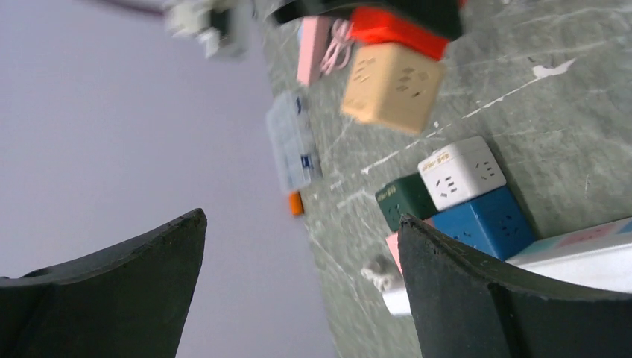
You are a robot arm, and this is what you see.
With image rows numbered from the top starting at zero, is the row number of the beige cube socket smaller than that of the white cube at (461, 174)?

yes

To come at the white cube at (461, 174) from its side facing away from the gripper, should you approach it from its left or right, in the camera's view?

right

